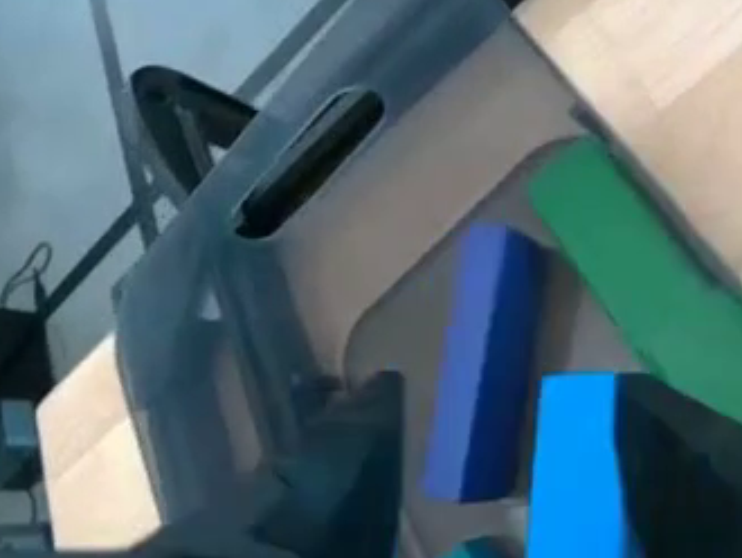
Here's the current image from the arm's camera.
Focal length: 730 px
**Would someone who claims the green bar @ 682,327 lies right of the image centre be mistaken?**
No.

**Sliding the camera sideways to get the green bar @ 682,327 out of the shot quickest, which way should it move, left or right?**
Left.

